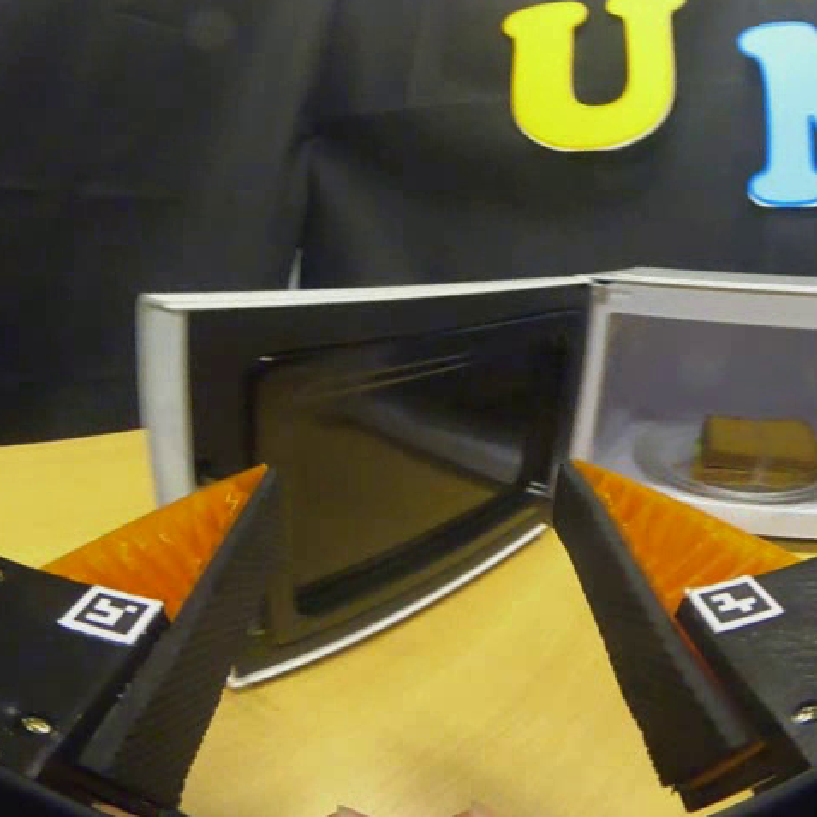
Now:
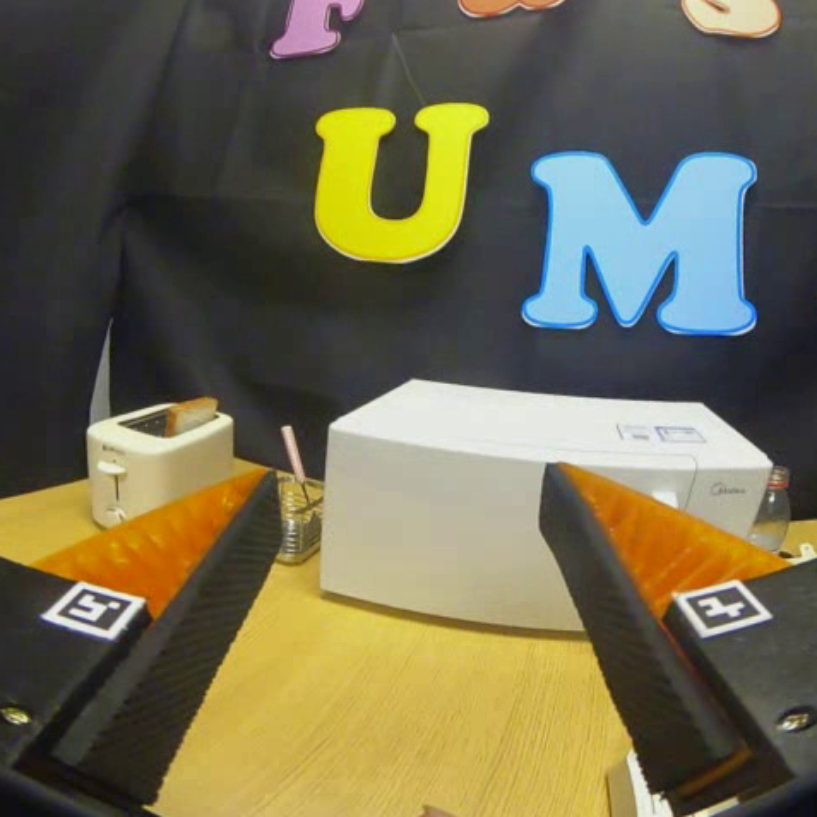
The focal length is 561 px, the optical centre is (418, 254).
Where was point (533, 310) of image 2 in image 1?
[762, 189]
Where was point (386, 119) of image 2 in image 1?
[576, 10]
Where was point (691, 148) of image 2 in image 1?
out of view
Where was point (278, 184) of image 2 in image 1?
[469, 89]
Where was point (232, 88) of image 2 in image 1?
[408, 7]
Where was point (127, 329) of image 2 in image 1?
[318, 254]
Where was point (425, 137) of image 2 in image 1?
[621, 22]
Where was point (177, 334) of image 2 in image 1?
[370, 253]
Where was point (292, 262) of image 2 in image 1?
[488, 168]
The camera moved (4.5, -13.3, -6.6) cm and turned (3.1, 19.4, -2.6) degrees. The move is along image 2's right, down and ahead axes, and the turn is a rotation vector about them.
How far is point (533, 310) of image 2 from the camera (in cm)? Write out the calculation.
Same point in image 1: (762, 189)
Lens distortion: too large to triangulate
Depth ≈ 79.3 cm
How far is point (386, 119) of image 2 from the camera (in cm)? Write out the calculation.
Same point in image 1: (576, 10)
Lens distortion: too large to triangulate
Depth ≈ 93.3 cm
